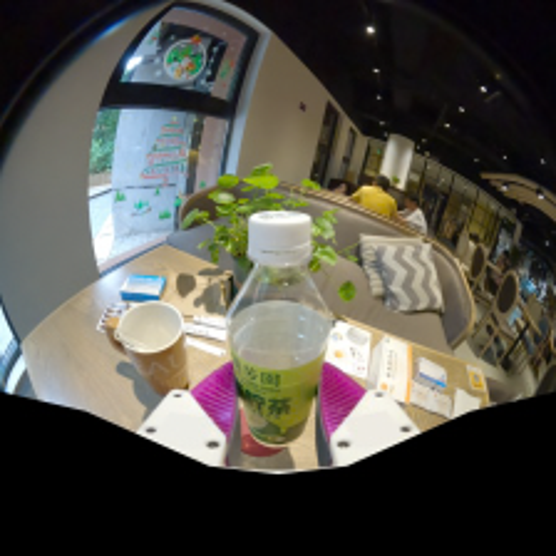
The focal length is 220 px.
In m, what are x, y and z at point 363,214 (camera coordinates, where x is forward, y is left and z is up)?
(1.298, -0.548, 0.404)

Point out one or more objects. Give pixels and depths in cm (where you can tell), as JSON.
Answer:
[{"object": "striped cushion", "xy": [405, 269], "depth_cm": 102.4}, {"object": "white cap", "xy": [281, 239], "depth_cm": 8.2}, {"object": "tall poster", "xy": [155, 125], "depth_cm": 85.9}, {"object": "leafy green plant", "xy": [249, 204]}, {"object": "small blue-and-white card", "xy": [142, 286], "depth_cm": 41.9}, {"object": "green label", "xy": [279, 413], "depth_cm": 10.9}]

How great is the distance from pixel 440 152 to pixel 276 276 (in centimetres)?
621.6

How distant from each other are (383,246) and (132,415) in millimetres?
1278

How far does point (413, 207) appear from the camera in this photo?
7.361ft

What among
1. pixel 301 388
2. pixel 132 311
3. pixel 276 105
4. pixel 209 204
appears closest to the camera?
pixel 301 388

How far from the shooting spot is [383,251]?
3.623 feet

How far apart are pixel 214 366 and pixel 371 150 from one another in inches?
251.95

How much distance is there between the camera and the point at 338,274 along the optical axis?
116.0cm

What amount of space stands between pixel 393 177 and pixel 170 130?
4.585m

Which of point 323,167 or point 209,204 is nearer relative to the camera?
point 209,204

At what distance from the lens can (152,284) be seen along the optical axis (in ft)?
1.420

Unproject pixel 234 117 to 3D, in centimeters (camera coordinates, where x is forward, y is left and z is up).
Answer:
(139.0, 36.7, 130.0)

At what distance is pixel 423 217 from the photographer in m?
2.195

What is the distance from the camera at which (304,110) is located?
6.911 ft

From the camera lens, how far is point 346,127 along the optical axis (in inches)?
151.35

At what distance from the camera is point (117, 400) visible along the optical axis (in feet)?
0.715

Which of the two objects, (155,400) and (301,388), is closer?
(301,388)
